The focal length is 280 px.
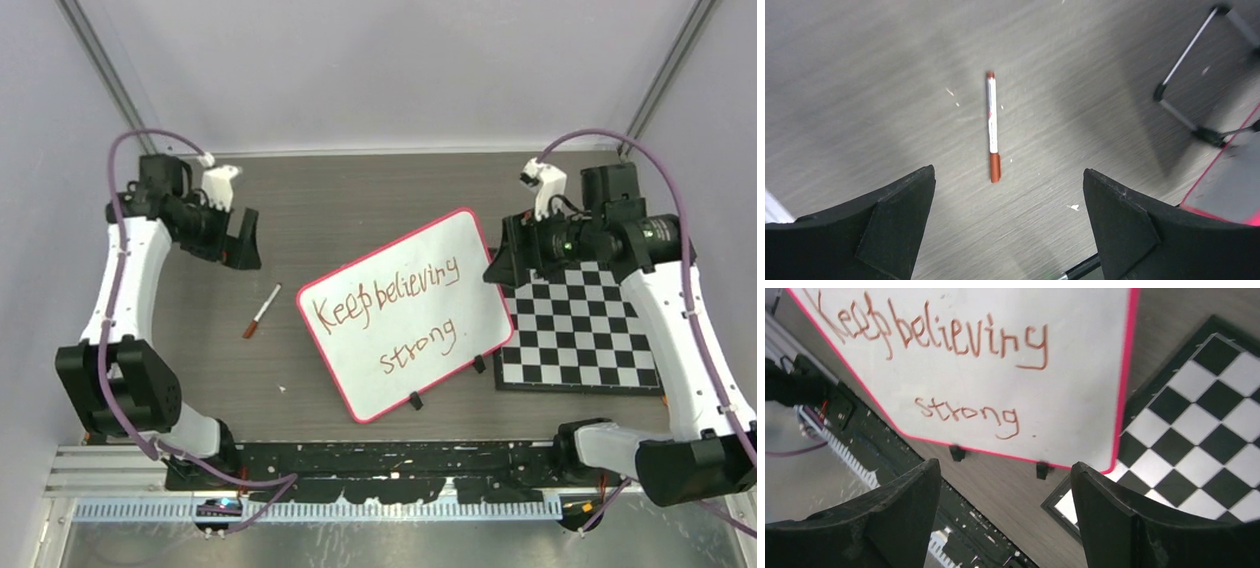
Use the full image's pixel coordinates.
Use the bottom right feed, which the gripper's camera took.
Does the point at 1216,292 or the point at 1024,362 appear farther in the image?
the point at 1216,292

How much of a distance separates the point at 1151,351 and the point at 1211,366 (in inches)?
2.64

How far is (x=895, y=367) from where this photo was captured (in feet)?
1.087

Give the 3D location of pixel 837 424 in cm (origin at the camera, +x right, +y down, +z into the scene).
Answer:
(-35.9, -0.7, 55.7)

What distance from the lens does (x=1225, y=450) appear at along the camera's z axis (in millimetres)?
305

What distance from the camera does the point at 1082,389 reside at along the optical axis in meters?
0.252

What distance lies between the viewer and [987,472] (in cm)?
44.4

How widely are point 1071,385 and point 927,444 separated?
315mm

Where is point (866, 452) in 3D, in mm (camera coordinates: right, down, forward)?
(-290, 48, 539)

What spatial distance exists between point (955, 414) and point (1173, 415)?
0.266 metres

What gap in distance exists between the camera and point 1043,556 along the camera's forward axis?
16.40 inches

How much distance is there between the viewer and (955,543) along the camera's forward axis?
0.470 metres

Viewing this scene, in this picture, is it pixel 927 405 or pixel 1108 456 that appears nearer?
pixel 1108 456

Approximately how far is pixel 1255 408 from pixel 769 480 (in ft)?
3.118

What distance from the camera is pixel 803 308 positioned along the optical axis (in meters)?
0.308

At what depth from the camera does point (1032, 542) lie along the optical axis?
0.422 meters
